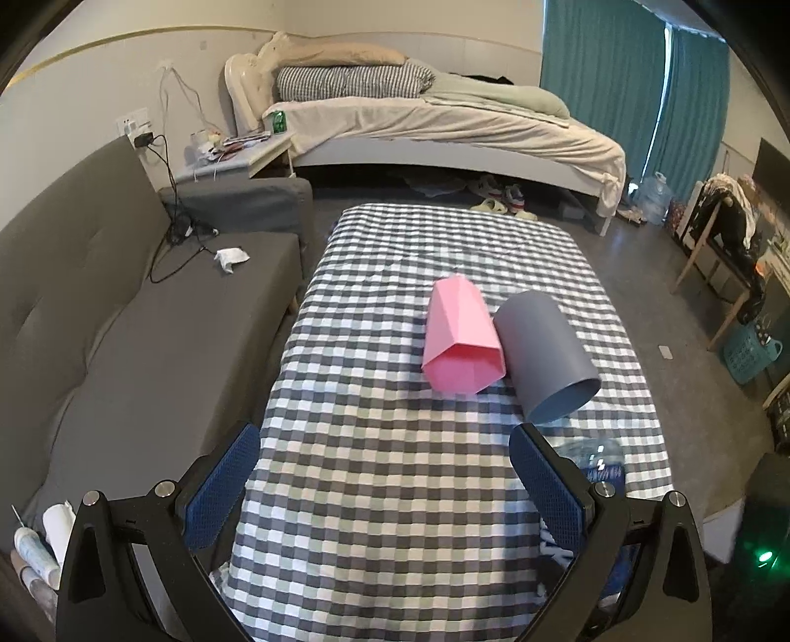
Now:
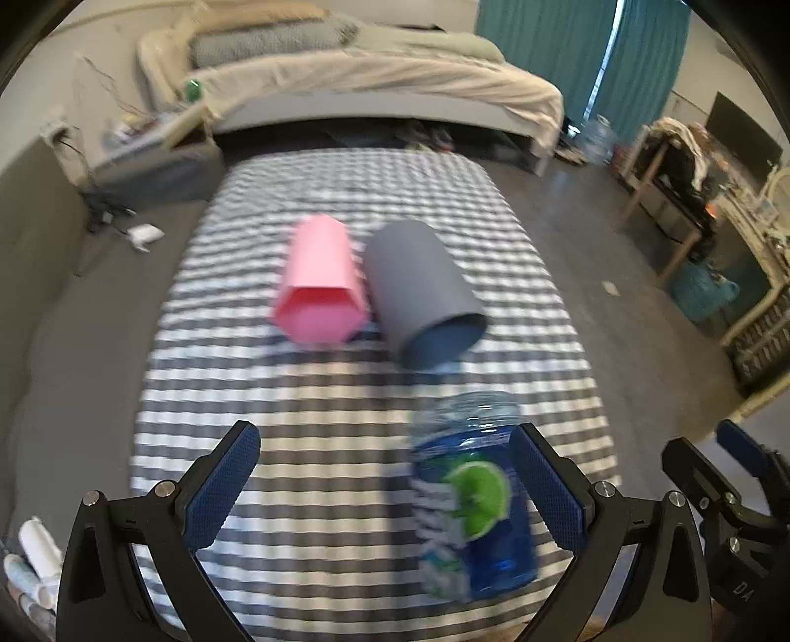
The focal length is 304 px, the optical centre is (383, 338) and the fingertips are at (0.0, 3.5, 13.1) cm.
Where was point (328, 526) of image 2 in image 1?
[455, 555]
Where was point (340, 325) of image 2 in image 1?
[480, 379]
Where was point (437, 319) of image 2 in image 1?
[572, 382]
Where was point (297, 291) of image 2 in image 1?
[453, 346]
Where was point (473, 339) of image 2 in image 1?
[586, 399]
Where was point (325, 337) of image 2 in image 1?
[463, 388]
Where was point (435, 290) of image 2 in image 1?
[564, 356]
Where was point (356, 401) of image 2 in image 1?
[487, 446]
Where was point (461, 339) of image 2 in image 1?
[578, 399]
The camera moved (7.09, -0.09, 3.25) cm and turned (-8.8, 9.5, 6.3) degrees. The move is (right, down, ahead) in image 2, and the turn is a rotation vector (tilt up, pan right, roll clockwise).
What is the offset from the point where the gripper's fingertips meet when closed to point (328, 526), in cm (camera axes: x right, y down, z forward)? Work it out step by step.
Match in image 1: (455, 555)
Lens distortion: too large to triangulate
Depth by eye ≈ 16.5 cm
Right of the camera ≈ -3.5 cm
Down from the camera ≈ 12.0 cm
From the fingertips = (right, down, depth) − fingertips = (-3.5, 12.0, 16.5) − (0.0, 3.5, 13.1) = (-3.5, 8.5, 3.4) cm
Between the fingers? no
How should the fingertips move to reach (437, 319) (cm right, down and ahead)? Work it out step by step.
Match in image 1: (572, 382)
Lens distortion: too large to triangulate
Depth by eye ≈ 17.1 cm
Right of the camera = (x − centre x) × depth / focal length = (437 − 383) × 17.1 / 304 = 3.0 cm
Down from the camera = (y − centre y) × depth / focal length = (319 − 338) × 17.1 / 304 = -1.1 cm
From the fingertips = (right, down, depth) − fingertips = (3.0, -1.1, 17.1) − (0.0, 3.5, 13.1) = (3.0, -4.6, 4.0) cm
Between the fingers? no
